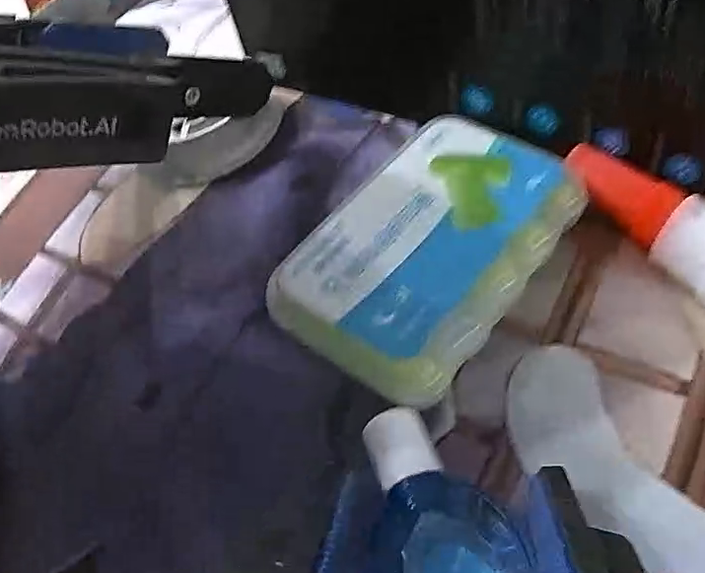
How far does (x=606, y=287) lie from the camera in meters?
0.151

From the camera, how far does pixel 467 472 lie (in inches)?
5.14

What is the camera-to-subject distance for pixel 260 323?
0.167 metres

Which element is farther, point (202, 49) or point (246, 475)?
point (202, 49)

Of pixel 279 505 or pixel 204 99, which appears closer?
pixel 279 505

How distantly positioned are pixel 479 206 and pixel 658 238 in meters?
0.047

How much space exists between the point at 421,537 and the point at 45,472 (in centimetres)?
11.6

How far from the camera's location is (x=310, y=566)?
0.074 meters

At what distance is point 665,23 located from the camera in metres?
0.118

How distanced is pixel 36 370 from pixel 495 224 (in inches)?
5.75

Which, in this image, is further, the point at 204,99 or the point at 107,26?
the point at 107,26

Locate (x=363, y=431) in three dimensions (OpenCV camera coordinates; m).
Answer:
(0.002, 0.032, 0.133)

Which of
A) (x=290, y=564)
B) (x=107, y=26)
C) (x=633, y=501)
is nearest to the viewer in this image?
(x=290, y=564)

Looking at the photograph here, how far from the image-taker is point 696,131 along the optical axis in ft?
0.443

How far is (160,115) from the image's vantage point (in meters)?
0.126

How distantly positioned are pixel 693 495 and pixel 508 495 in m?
0.044

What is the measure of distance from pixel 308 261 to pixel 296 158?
0.211ft

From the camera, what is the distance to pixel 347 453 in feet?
0.458

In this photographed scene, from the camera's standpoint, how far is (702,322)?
0.456 feet

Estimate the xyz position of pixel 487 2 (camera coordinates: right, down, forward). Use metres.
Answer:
(0.033, -0.076, 0.146)

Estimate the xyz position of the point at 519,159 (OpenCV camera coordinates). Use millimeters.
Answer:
(45, -35, 159)

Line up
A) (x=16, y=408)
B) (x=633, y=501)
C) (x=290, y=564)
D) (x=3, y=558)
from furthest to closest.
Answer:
1. (x=16, y=408)
2. (x=3, y=558)
3. (x=633, y=501)
4. (x=290, y=564)

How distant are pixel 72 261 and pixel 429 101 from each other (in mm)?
134
